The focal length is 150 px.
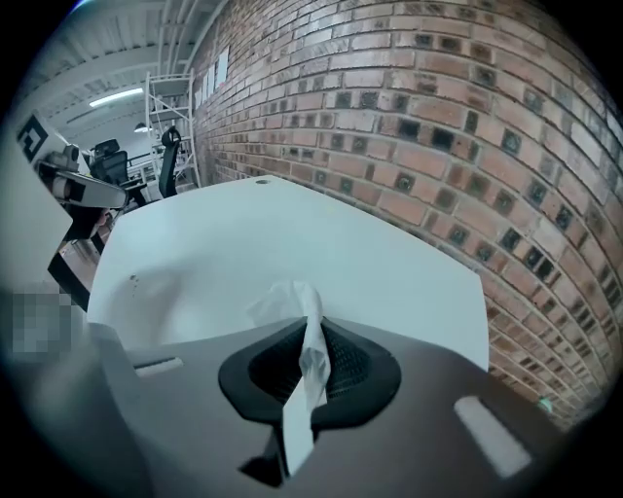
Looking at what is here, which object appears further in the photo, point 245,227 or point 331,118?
point 331,118

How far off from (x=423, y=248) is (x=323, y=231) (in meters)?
0.23

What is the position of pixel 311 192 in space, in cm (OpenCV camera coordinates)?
(-0.8, -17.0, 46.2)

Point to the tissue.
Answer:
(283, 303)

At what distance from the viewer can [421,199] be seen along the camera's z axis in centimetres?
29.0

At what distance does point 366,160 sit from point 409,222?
0.640 feet

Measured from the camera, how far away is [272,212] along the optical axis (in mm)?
320

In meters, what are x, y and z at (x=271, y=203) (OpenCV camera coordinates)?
(-0.108, -0.103, 0.357)

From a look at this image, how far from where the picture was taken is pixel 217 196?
369 mm

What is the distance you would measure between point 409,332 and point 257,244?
244 mm

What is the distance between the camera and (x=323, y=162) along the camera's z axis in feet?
1.41

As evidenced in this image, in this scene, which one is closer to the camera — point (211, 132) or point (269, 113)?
point (269, 113)

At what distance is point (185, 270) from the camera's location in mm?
164

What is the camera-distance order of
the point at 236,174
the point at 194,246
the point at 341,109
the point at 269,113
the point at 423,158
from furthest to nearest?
1. the point at 236,174
2. the point at 269,113
3. the point at 341,109
4. the point at 423,158
5. the point at 194,246

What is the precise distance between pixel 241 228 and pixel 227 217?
0.202 feet

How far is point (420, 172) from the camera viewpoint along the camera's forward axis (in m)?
0.27

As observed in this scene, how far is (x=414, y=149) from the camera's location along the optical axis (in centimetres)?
25.4

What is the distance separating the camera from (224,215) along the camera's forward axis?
0.952ft
